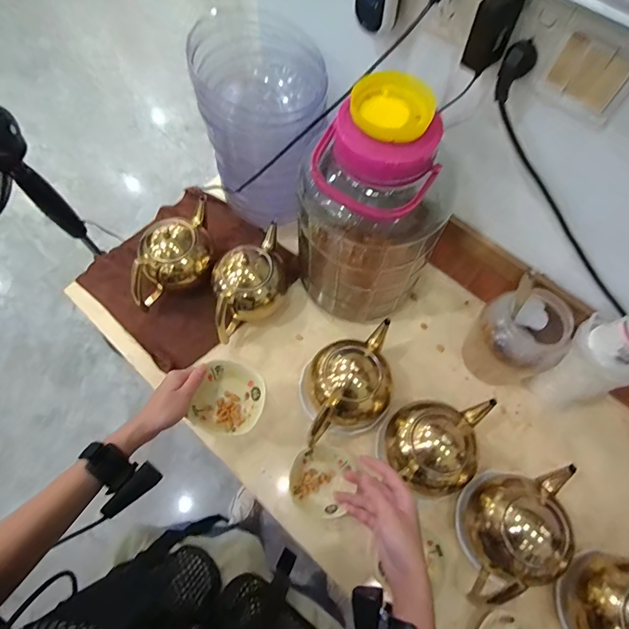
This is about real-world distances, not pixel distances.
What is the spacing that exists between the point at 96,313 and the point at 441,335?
0.635 metres

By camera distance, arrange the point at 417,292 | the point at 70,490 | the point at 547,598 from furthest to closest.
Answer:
the point at 417,292 → the point at 547,598 → the point at 70,490

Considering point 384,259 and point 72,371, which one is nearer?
point 384,259

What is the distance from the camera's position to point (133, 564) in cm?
45.9

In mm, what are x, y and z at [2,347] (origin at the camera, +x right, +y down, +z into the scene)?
(-1134, 121, 1497)

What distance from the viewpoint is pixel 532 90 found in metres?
0.460

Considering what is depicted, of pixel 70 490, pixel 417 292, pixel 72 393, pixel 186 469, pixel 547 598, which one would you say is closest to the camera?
pixel 70 490

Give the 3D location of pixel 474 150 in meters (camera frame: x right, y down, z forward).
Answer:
(0.233, -0.240, 0.600)

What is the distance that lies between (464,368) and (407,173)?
37.8cm

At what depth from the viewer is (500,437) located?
667 mm

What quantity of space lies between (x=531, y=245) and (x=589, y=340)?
0.164 meters

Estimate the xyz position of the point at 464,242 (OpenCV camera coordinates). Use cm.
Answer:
(26.5, -12.7, 72.7)

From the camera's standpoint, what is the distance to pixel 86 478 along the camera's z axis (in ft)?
1.450

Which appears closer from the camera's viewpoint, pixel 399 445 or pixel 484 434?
pixel 399 445

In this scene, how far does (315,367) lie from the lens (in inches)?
24.81

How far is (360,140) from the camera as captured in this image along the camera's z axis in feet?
1.581

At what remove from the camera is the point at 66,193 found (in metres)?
1.776

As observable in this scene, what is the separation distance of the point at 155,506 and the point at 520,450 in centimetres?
106.5

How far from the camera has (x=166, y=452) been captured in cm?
124.9

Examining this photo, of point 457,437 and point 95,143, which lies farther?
point 95,143

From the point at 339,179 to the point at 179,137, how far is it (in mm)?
1623

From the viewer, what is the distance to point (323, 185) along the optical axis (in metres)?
0.528

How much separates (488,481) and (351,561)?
22.5 cm
